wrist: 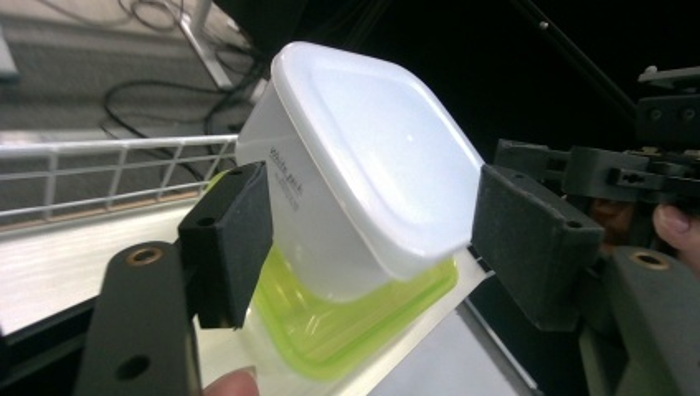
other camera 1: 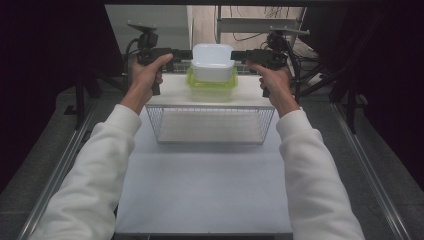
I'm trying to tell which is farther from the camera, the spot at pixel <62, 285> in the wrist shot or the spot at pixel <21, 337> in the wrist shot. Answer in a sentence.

I'd go with the spot at pixel <62, 285> in the wrist shot.

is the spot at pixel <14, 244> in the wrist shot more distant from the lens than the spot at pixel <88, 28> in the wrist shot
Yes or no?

no

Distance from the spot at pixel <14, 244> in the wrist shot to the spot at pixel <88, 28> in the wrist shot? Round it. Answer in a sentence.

I'd say 162 cm.

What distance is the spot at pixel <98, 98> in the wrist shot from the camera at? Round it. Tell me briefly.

121 cm or so.

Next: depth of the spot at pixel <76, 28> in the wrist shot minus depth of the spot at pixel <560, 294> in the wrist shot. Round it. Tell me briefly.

Just about 125 cm.

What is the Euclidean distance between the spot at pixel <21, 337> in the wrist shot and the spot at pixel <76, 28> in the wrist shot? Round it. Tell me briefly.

Approximately 172 cm.

